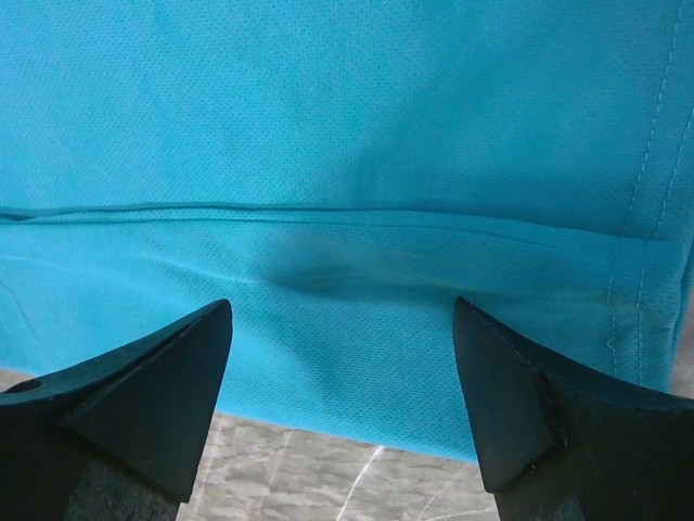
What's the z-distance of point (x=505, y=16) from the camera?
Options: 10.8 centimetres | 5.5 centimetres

10.8 centimetres

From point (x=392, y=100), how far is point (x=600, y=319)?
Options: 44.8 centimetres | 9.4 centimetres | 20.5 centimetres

9.4 centimetres

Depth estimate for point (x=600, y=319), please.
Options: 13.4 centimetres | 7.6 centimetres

13.4 centimetres

